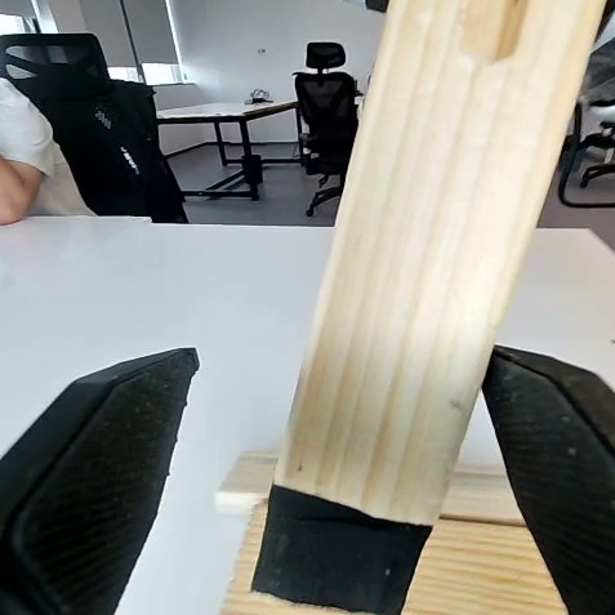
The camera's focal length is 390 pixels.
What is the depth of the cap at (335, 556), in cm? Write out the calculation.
Real size ≈ 3.8 cm
Opposite edges: (262, 537), (411, 577)
Size in pixels = √((411 − 262)² + (577 − 537)²) = 154 px
Distance = focal length × real size / size in pixels = 390 × 3.8 / 154 = 9.6 cm
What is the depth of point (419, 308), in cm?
9.1
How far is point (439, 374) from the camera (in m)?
0.09
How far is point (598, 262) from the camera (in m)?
0.50
